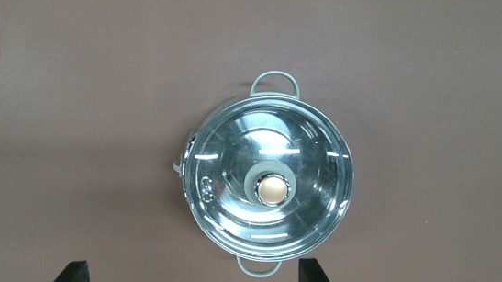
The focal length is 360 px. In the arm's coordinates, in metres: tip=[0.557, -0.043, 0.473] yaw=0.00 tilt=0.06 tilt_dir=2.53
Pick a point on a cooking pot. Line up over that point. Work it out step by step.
Cooking pot: at (263, 167)
Spot straight below the gripper: (221, 151)
Error right in the image ≈ 0.059 m
Error up in the image ≈ -0.008 m
Image right, in the arm's axes = (cos(yaw), sin(yaw)) = (cos(0.00), sin(0.00)) = (1.000, 0.000)
Image up, in the arm's axes = (-sin(yaw), cos(yaw)) = (0.000, 1.000)
Move = error right · image right + error up · image up = 0.059 · (1.000, 0.000) + (-0.008) · (0.000, 1.000) = (0.059, -0.008) m
Target = tip + move = (0.557, -0.043) + (0.059, -0.008) = (0.616, -0.051) m
Length of the move = √(0.059² + (-0.008)²) = 0.060 m
Lined up before the move (within 0.02 m)? 0.060 ≥ 0.02, so no
